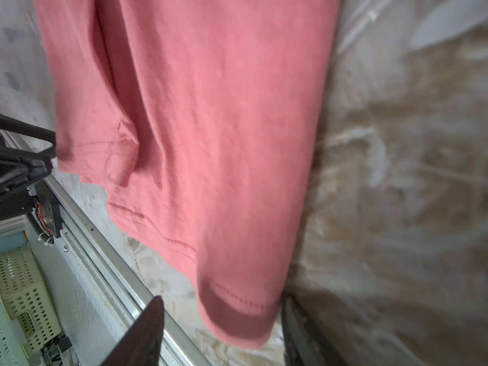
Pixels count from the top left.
How far laterally do the gripper fingers have to travel to be aligned with the cloth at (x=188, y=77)? In inches, please.
-> Left 0.5 inches.
Along the approach direction, how far must the gripper still advance to reach the cloth?
[A] 8.1 inches
[B] 2.4 inches
[C] 1.3 inches
[D] 4.4 inches
-> [C]
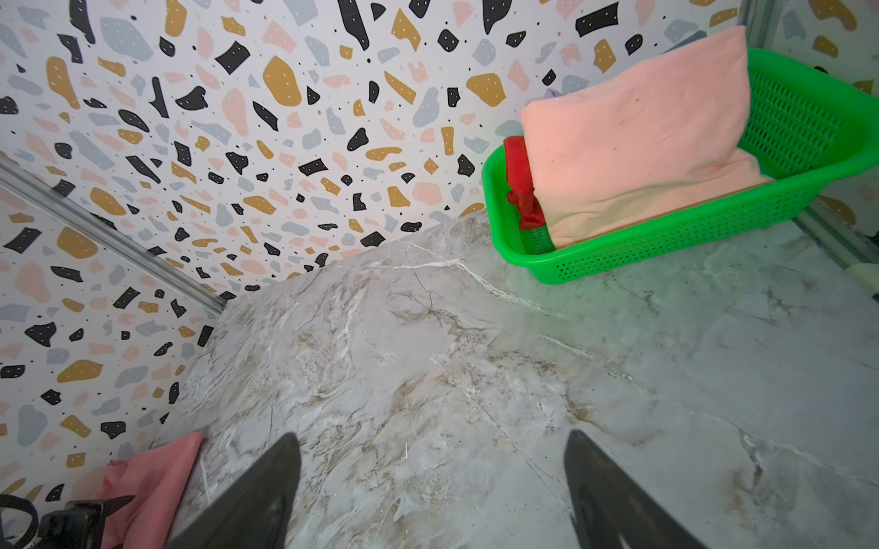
How far laterally do the gripper fingers have to travel to be aligned with the cloth at (x=633, y=153)?
[A] left 9.0 inches
[B] right 9.0 inches
-> [B]
Along the approach direction, how far must the gripper still advance to reach the cloth at (x=633, y=153)?
[A] 7.0 inches
[B] 11.9 inches
[C] 2.5 inches
[D] 4.1 inches
-> [B]
